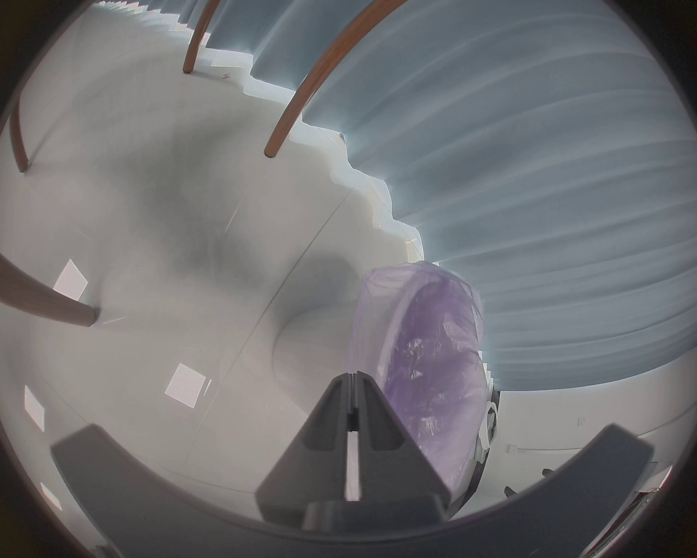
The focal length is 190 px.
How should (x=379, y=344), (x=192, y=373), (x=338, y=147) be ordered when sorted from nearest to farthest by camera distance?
(x=379, y=344) < (x=192, y=373) < (x=338, y=147)

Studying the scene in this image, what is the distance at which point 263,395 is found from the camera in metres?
0.26

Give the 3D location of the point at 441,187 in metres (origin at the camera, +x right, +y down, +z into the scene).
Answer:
(0.238, -0.235, 0.421)

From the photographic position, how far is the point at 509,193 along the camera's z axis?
0.39m

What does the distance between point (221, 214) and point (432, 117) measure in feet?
1.44

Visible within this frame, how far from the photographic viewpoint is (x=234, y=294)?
0.26 meters

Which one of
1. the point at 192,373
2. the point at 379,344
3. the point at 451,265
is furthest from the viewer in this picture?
the point at 451,265

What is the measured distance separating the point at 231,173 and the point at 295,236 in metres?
0.17

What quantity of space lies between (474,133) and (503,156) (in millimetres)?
90

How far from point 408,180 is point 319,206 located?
0.28 meters

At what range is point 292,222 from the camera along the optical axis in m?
0.35

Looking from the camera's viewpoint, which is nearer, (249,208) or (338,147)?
(249,208)

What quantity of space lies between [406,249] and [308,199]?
38.6 centimetres

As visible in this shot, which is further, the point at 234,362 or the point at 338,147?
the point at 338,147

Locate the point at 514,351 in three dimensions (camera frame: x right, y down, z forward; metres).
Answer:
(0.986, 0.426, 0.843)

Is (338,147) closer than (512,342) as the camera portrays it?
Yes

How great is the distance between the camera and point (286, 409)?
277 mm

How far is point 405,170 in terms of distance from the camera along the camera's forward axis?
48.2 centimetres

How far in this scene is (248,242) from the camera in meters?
0.29

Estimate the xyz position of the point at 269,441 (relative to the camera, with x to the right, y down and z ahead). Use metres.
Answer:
(-0.133, 0.272, 0.240)

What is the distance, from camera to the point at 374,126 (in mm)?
372

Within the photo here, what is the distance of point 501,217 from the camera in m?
0.44

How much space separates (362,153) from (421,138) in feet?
0.48
